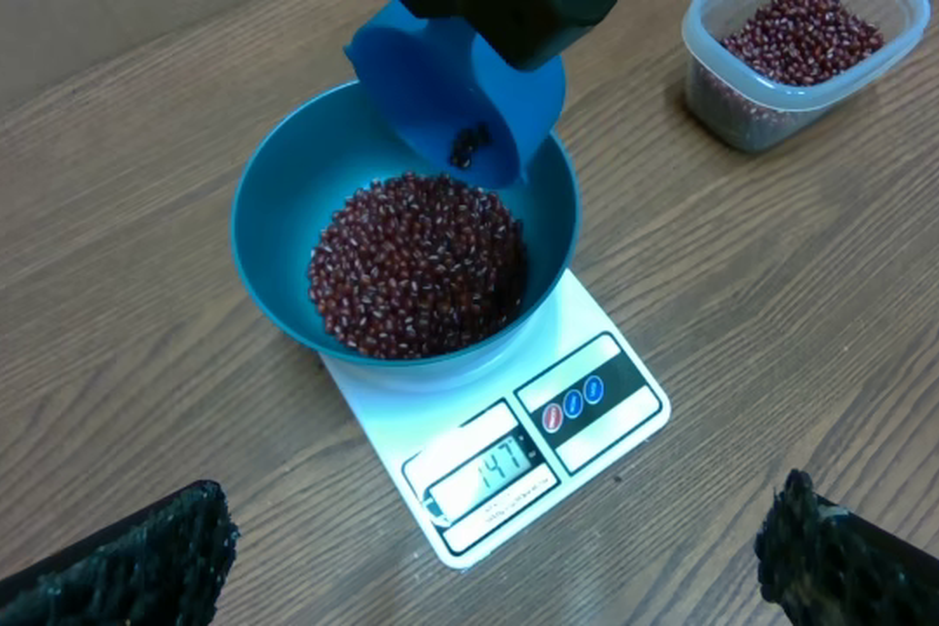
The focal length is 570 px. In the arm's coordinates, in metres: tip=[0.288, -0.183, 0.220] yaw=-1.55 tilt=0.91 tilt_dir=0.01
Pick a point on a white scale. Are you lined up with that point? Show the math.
White scale: at (499, 428)
Going straight down, the gripper lands at: (500, 565)
Error right in the image ≈ -0.001 m
Error up in the image ≈ 0.068 m
Image right, in the arm's axes = (cos(yaw), sin(yaw)) = (cos(-1.55), sin(-1.55)) = (0.021, -1.000)
Image up, in the arm's axes = (-sin(yaw), cos(yaw)) = (1.000, 0.021)
Move = error right × image right + error up × image up = -0.001 × (0.021, -1.000) + 0.068 × (1.000, 0.021) = (0.068, 0.002) m
Target = tip + move = (0.288, -0.183) + (0.068, 0.002) = (0.356, -0.181) m
Length of the move = √(0.068² + 0.002²) = 0.068 m
Lined up (within 0.02 m)? 0.068 ≥ 0.02, so no
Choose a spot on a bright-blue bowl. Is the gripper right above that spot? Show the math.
Bright-blue bowl: at (334, 148)
Going straight down, the gripper lands at: (500, 565)
Error right in the image ≈ -0.096 m
Error up in the image ≈ 0.212 m
Image right, in the arm's axes = (cos(yaw), sin(yaw)) = (cos(-1.55), sin(-1.55)) = (0.021, -1.000)
Image up, in the arm's axes = (-sin(yaw), cos(yaw)) = (1.000, 0.021)
Move = error right × image right + error up × image up = -0.096 × (0.021, -1.000) + 0.212 × (1.000, 0.021) = (0.210, 0.100) m
Target = tip + move = (0.288, -0.183) + (0.210, 0.100) = (0.498, -0.083) m
Length of the move = √(0.210² + 0.100²) = 0.233 m
Lined up (within 0.02 m)? 0.233 ≥ 0.02, so no
